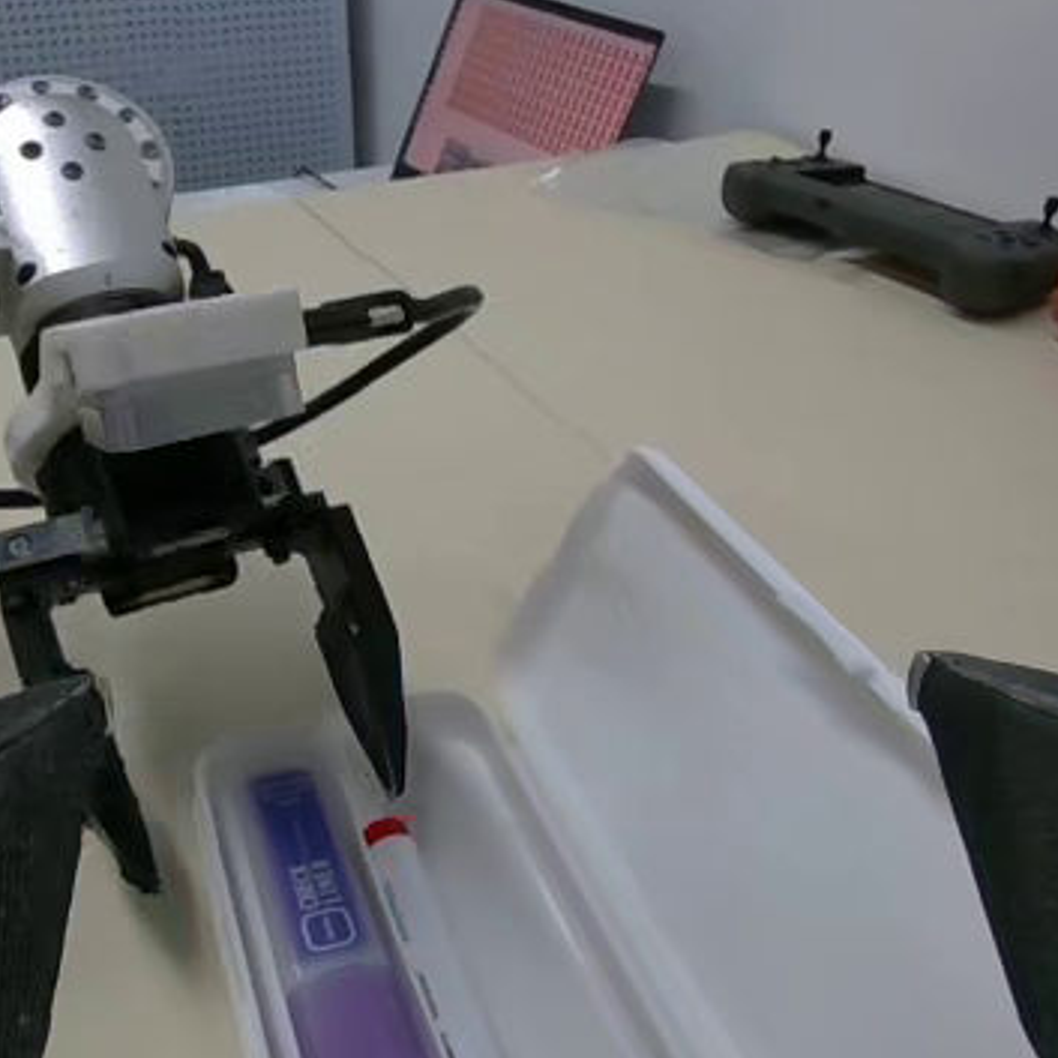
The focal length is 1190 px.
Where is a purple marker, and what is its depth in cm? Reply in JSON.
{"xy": [361, 1044], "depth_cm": 25.5}
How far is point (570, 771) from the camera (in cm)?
33.4
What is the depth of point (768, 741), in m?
0.265
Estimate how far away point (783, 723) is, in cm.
26.2
